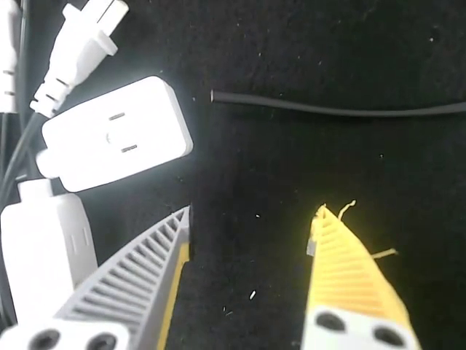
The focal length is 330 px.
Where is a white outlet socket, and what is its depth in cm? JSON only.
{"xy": [113, 132], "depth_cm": 12.0}
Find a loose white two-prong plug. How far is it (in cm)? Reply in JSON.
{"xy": [80, 47], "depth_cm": 12.1}
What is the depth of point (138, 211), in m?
0.143
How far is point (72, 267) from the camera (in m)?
0.120
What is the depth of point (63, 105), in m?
0.132
